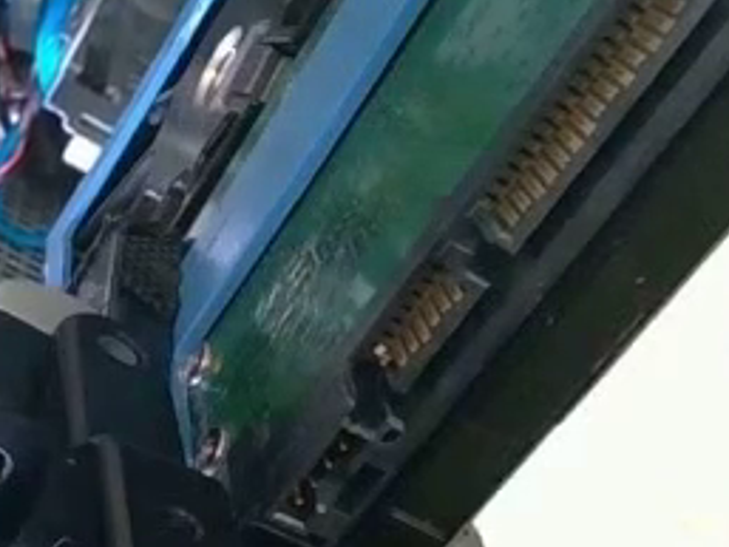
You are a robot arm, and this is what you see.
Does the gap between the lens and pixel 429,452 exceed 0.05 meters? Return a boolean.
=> true
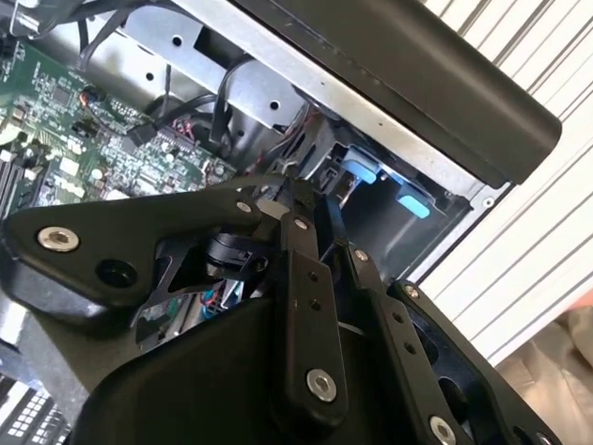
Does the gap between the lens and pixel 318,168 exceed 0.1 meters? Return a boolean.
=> true
